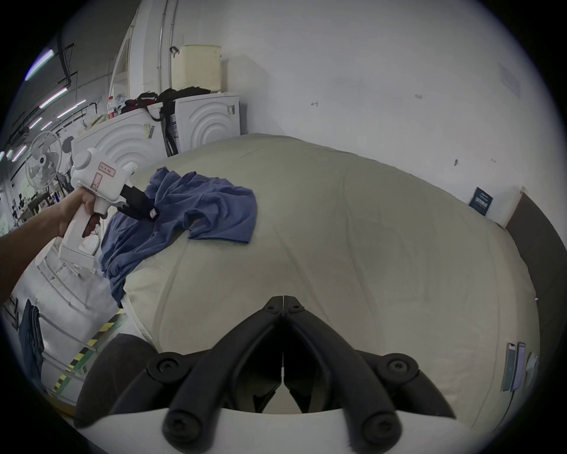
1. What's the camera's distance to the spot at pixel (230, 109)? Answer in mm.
1040 mm.
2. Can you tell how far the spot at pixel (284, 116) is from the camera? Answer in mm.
1094 mm.
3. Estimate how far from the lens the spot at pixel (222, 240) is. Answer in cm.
31.5 cm.
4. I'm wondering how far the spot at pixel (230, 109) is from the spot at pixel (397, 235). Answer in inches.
52.9 in.
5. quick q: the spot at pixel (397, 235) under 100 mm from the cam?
No.
